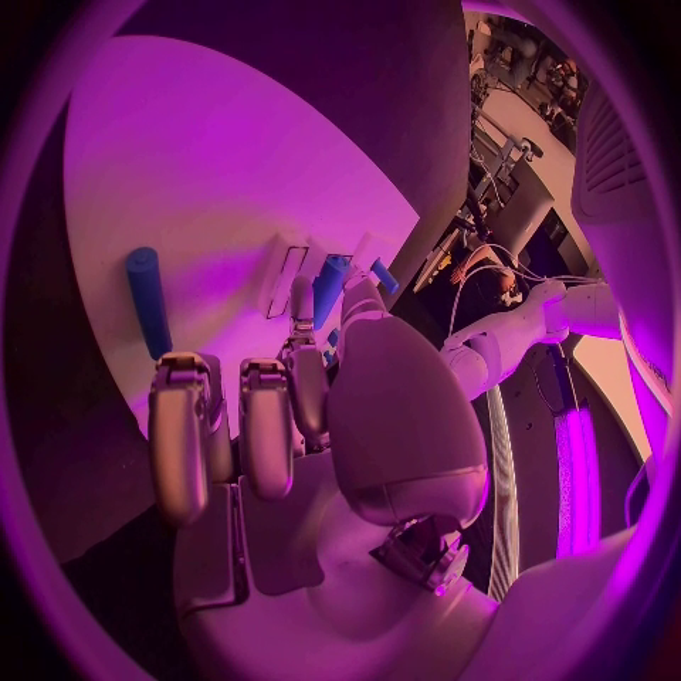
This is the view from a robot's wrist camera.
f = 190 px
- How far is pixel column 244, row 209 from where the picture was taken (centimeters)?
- 8.3 centimeters or so.
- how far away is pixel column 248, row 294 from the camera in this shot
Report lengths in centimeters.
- The depth is 12.6 centimeters.
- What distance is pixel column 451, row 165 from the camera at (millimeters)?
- Around 234 millimeters.
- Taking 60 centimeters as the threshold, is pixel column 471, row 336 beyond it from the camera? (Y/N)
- N
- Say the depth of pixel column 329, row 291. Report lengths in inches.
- Roughly 6.0 inches from the viewpoint.
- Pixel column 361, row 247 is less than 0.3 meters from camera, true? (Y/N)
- Y
